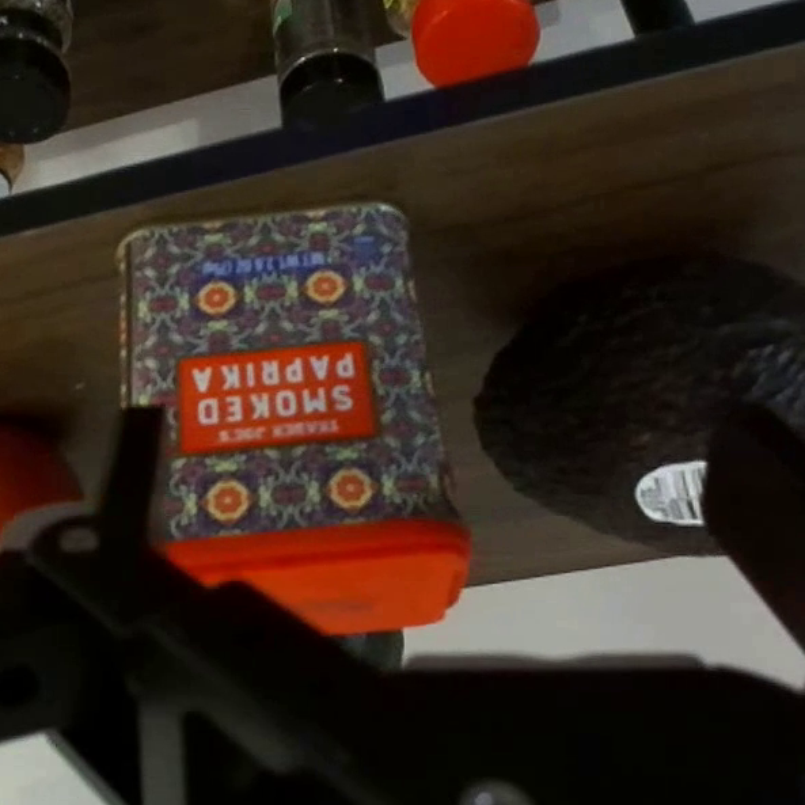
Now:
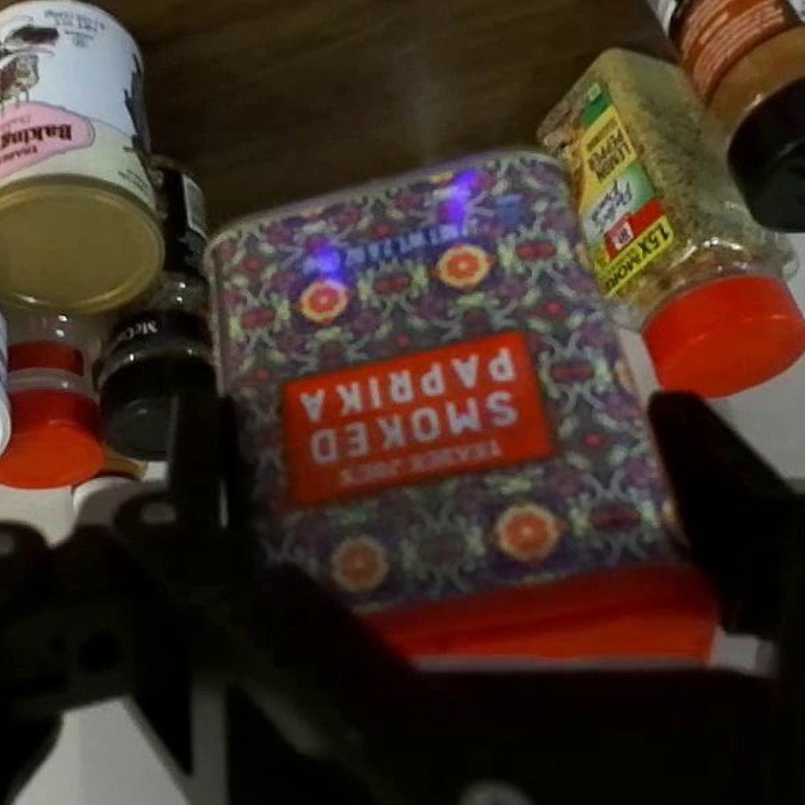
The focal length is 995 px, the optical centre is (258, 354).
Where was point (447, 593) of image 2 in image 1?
moved
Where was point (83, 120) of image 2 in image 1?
out of view
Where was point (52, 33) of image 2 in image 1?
out of view
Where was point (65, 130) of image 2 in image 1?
out of view
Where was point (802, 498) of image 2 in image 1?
on the gripper
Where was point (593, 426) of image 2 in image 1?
moved
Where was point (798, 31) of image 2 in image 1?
out of view
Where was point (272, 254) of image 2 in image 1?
moved
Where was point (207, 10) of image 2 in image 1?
out of view
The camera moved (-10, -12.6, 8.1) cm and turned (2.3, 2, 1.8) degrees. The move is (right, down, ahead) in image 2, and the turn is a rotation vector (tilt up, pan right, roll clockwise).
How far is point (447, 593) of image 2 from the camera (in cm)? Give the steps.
In image 1: it moved, so can't triangulate
Depth by eye: about 12.9 cm
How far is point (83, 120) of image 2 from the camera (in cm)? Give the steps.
In image 1: out of view, so can't triangulate
Depth by eye: about 33.9 cm
